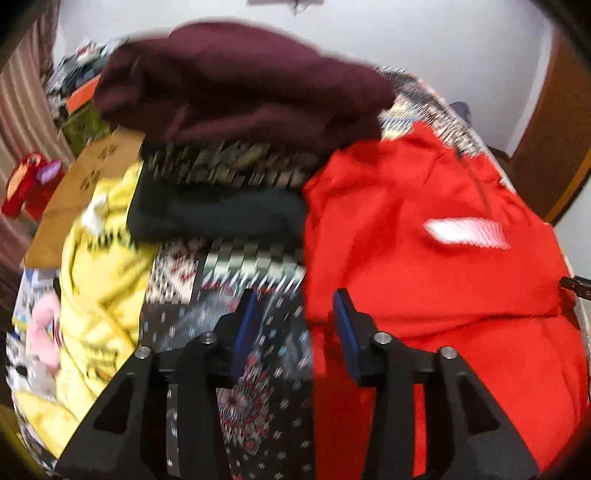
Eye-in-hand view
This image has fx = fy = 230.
The camera sees the spot at (291, 105) at a depth of 0.154 m.
The distance separating the spot at (291, 105) and the spot at (107, 224) is roughly 0.275 m.
The distance from the camera to the spot at (265, 326) is 0.207 m.
The distance between the camera and the spot at (258, 430) comes out to 0.140 m.
The camera sees the spot at (354, 250) at a depth of 0.167 m.
Relative to the camera, the spot at (107, 224) sits at a depth of 0.226 m.
